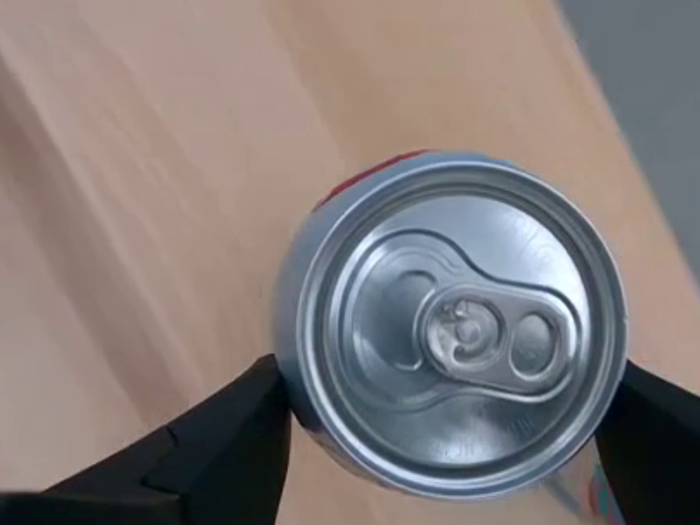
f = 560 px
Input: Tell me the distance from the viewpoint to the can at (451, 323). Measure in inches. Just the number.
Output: 3.5
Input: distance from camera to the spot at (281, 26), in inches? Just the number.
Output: 8.6
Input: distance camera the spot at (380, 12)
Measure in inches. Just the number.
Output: 8.7
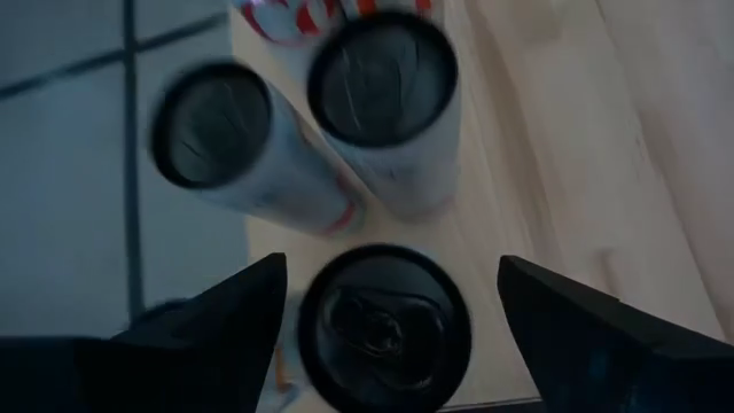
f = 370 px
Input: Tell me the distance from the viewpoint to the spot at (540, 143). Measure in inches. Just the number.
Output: 16.0
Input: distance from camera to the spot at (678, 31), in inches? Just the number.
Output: 15.6
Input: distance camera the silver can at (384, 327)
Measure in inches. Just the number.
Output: 4.4
